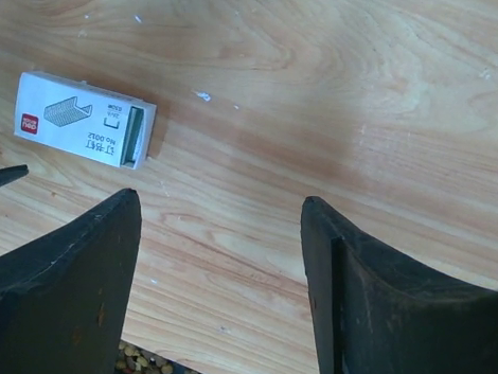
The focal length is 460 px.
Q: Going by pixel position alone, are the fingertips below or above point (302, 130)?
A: below
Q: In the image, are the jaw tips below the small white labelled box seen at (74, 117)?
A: yep
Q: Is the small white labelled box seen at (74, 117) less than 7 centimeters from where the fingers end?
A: nope
